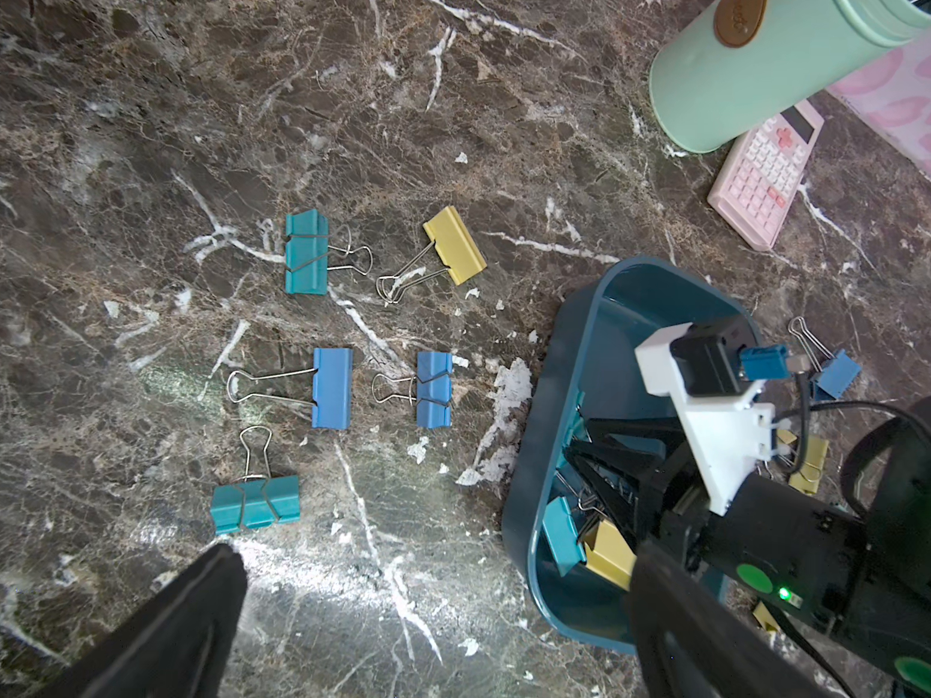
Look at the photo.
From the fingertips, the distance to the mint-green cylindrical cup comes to 389 millimeters.
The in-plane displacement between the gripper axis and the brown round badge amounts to 228 millimeters to the right and 155 millimeters up.
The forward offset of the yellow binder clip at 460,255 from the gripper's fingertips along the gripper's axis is 231 millimeters.
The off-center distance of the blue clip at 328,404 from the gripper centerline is 70 millimeters to the left.
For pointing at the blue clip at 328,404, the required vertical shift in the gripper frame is down.
